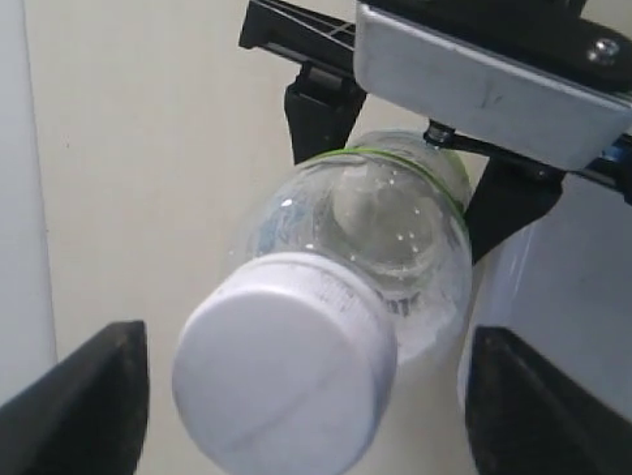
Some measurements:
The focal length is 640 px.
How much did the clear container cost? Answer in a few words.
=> Can't tell from the photo.
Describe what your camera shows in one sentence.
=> A clear container with a white lid and a green band near its far end is between black gripper fingers, against a pale beige surface.
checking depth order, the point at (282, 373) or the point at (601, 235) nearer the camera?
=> the point at (282, 373)
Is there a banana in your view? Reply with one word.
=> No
